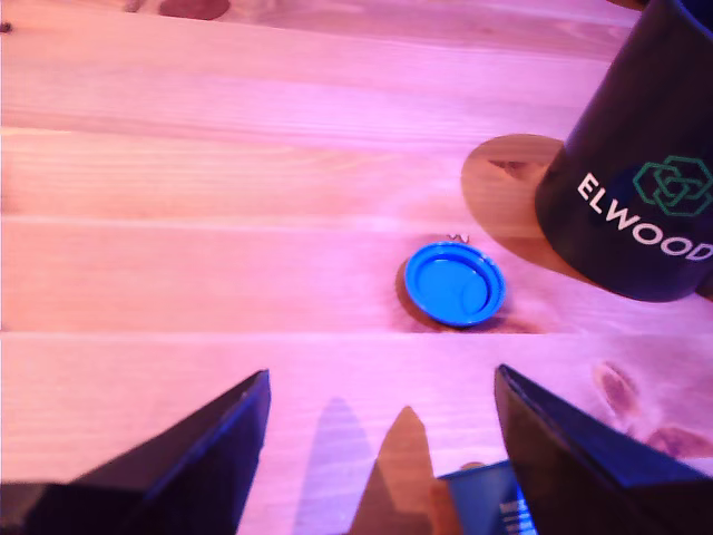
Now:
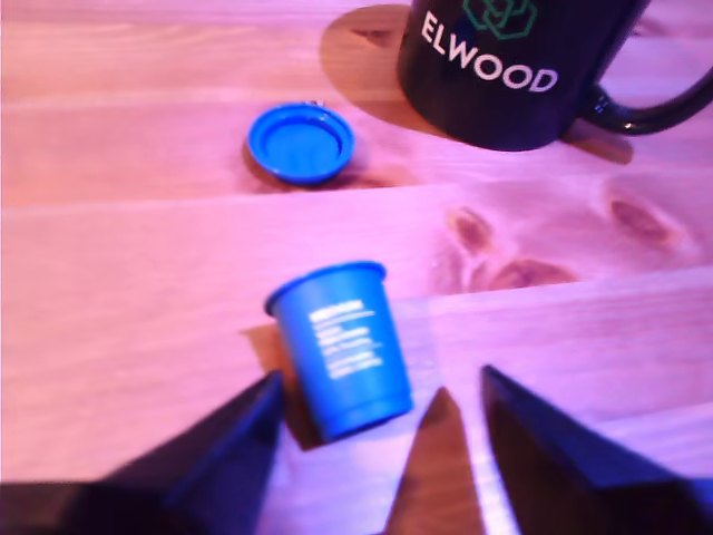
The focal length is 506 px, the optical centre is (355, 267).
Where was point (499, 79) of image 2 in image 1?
[657, 246]
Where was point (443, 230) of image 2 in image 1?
[591, 386]
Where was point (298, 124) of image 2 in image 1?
[447, 261]
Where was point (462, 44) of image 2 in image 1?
[624, 210]
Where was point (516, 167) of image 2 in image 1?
[657, 320]
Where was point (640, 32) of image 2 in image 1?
out of view
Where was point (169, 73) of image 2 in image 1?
[328, 199]
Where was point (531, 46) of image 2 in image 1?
[697, 224]
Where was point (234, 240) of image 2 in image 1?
[392, 381]
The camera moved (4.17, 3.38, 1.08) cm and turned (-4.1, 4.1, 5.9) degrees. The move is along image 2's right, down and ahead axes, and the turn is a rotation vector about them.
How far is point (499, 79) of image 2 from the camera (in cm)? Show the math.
Same point in image 1: (657, 246)
Lens distortion: small
Corrected for the turn = (657, 246) rotated by (4.1, -4.1, -5.9) degrees = (607, 183)
Disparity in x = 607 - 499 = 108 px
Pixels from centre = 607 - 355 = 252 px
Depth = (focal length * move right - pixels from centre * move ahead) / disparity = (506 * 4.17 - 252 * 1.08) / 108 = (2110.02 - 272.16) / 108 = 1837.86 / 108 = 17.0 cm
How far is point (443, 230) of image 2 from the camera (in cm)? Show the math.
Same point in image 1: (591, 386)
Lens distortion: small
Corrected for the turn = (591, 386) rotated by (4.1, -4.1, -5.9) degrees = (554, 324)
Disparity in x = 554 - 443 = 111 px
Pixels from centre = 554 - 355 = 199 px
Depth = (focal length * move right - pixels from centre * move ahead) / disparity = (506 * 4.17 - 199 * 1.08) / 111 = (2110.02 - 214.92) / 111 = 1895.1 / 111 = 17.1 cm
